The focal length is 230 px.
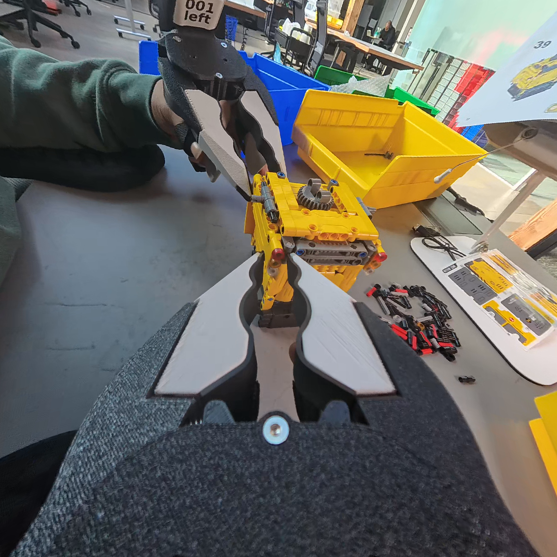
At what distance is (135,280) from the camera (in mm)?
216

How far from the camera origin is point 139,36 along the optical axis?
11.244ft

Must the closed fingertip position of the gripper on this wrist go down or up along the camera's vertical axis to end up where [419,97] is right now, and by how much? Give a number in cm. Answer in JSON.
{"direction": "up", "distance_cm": 365.5}

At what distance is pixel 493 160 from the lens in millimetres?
3759

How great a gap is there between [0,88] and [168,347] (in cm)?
37.1

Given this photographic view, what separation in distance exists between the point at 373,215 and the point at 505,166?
497.6 cm

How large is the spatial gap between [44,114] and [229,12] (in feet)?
9.054

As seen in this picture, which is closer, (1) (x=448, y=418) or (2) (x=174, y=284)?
(1) (x=448, y=418)

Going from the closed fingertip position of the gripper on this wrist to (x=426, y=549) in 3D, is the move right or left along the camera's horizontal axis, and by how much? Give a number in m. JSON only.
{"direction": "right", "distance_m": 0.023}

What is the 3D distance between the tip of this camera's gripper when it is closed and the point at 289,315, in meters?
0.069

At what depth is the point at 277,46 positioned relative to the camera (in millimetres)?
2141

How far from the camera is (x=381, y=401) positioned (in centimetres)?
6.1

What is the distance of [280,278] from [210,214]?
7.05 inches

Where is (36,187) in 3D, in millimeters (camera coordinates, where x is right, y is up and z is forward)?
(-269, 101, 261)

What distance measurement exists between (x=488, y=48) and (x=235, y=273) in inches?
224.71

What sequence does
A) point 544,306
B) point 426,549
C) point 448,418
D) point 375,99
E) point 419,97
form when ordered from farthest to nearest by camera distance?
point 419,97
point 375,99
point 544,306
point 448,418
point 426,549

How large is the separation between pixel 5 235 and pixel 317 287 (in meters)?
0.249

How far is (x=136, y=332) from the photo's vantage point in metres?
0.188

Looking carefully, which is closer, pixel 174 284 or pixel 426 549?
pixel 426 549

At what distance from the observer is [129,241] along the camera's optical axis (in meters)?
0.242

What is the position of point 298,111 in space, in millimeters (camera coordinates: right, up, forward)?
(35, 292, 408)

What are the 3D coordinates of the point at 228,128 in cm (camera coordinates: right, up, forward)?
(-5.4, 16.0, 25.0)

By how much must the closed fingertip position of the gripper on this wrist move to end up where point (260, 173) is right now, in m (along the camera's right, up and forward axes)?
(-0.020, 0.101, 0.105)

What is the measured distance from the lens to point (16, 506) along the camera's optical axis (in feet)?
0.350

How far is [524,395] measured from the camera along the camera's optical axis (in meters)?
0.234

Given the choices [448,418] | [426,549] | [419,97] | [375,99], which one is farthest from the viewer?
[419,97]

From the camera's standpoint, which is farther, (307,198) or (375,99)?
(375,99)
